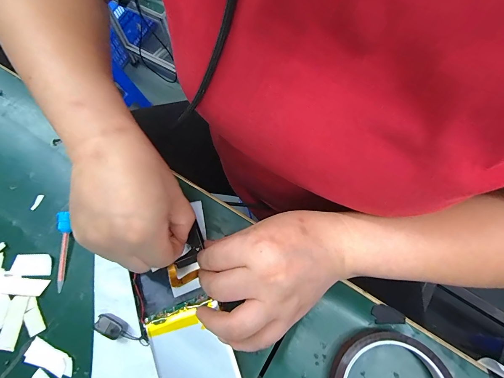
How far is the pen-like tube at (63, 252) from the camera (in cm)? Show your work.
Edges: (60, 211), (60, 292)
Physical size ≈ 7.9 cm
Apparent size = 292 − 211 = 81 px
Focal length ≈ 270 px
Distance = focal length × physical size / apparent size = 270 × 7.9 / 81 = 26.3 cm
